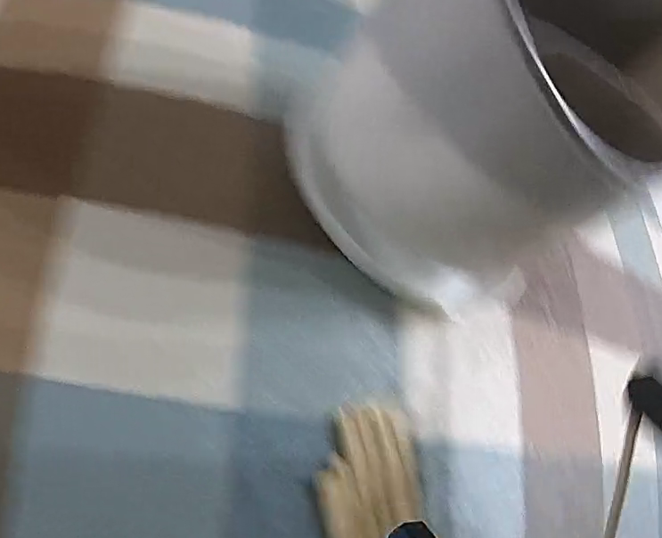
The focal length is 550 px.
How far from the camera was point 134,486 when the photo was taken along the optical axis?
0.454ft

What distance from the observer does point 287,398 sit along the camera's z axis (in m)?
0.174

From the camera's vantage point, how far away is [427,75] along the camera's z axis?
141 mm

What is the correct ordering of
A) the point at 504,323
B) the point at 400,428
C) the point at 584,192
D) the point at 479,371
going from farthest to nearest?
the point at 504,323 → the point at 479,371 → the point at 400,428 → the point at 584,192

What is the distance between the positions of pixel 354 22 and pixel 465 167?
0.204 meters

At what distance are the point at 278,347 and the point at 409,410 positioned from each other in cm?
5.5

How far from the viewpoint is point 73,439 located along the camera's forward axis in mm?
137

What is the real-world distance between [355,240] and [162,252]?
6.5 centimetres

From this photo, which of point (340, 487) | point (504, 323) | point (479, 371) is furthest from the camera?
point (504, 323)

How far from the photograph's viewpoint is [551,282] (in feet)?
0.905

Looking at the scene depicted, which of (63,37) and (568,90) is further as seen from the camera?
(63,37)

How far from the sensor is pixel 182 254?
0.594 feet

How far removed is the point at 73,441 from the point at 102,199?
3.33 inches

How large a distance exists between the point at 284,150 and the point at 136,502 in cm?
15.0

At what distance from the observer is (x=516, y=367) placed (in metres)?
0.234

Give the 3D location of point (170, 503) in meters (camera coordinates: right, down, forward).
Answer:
(-0.044, 0.067, 0.141)

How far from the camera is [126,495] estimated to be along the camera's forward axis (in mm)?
136

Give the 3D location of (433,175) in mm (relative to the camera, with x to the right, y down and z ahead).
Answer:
(30, -27, 156)

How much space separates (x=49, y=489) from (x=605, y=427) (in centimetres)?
25.5

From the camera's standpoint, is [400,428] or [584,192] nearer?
[584,192]

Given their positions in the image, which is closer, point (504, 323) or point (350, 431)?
point (350, 431)

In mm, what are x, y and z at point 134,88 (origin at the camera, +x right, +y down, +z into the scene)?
(-76, -77, 209)

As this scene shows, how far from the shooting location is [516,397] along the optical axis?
0.741ft
